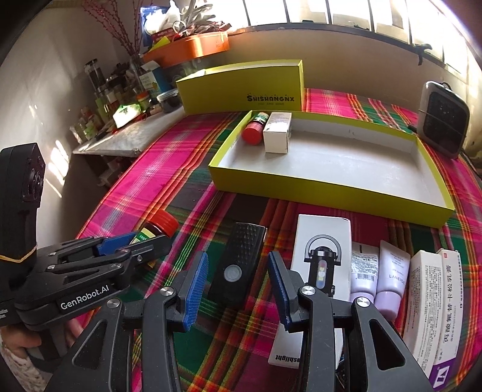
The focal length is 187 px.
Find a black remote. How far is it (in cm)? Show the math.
Pixel: (238, 262)
Opposite edges: (219, 258), (256, 270)
Apparent size = √((256 - 219)² + (270 - 258)²) = 39 px
Actual size ≈ 2.8 cm
Depth = focal length · actual size / apparent size = 187 · 2.8 / 39 = 13.4 cm
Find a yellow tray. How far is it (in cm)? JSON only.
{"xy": [316, 183], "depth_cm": 14.9}
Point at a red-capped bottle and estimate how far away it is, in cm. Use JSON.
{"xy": [255, 128], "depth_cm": 23.1}
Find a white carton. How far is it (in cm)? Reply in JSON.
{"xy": [276, 132], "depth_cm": 20.8}
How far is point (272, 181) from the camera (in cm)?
16.9
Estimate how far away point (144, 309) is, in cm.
6.3
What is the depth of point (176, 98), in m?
0.463
